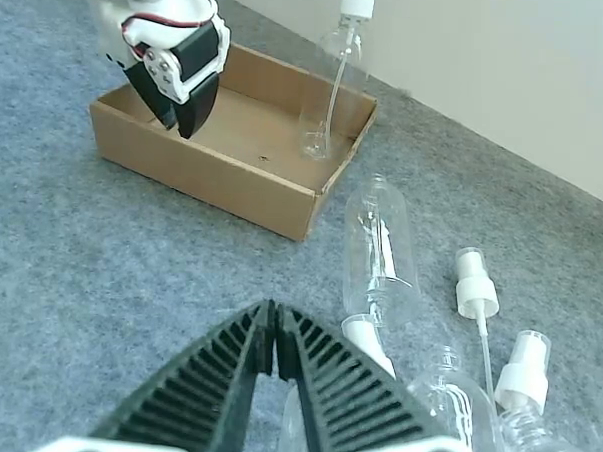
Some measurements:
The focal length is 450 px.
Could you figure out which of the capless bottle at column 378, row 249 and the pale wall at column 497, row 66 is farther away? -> the pale wall
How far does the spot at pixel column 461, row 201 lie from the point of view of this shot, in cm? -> 35.5 centimeters
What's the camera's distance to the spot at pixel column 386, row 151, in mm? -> 388 millimeters
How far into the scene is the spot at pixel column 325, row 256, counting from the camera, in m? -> 0.282 meters
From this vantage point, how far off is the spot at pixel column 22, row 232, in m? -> 0.249 meters
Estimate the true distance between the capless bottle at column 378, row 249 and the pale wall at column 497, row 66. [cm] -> 23.8 centimeters
